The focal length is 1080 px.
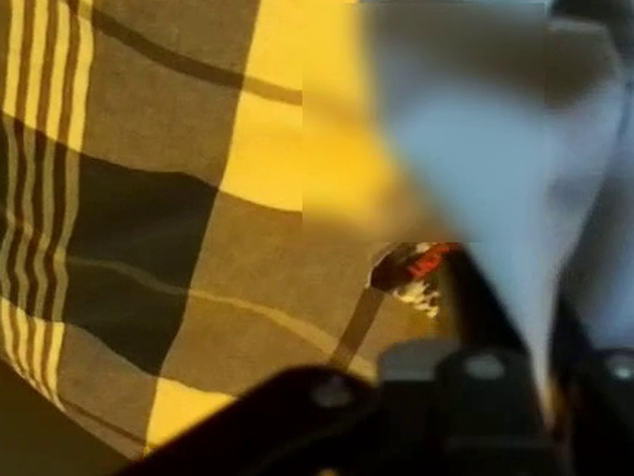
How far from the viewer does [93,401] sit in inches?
24.01

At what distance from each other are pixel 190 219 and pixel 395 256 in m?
0.092

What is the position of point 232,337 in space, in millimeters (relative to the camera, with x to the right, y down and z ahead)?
(-40, 47, 513)

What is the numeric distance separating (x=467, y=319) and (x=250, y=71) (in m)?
0.246

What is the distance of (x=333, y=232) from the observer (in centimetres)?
43.4

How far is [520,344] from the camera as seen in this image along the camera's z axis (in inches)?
5.57

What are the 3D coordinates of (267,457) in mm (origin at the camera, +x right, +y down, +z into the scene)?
(-5, 22, 109)

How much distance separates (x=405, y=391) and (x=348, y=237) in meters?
0.301

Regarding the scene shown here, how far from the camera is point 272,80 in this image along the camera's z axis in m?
0.378

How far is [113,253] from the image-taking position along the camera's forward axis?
498 millimetres

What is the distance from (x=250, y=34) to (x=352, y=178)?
71mm

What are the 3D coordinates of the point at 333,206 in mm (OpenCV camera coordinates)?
(7, -12, 421)

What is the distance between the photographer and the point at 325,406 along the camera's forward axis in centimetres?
11.8

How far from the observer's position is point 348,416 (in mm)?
118

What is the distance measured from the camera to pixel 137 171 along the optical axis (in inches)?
17.58

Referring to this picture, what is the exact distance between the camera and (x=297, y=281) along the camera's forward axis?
0.466m
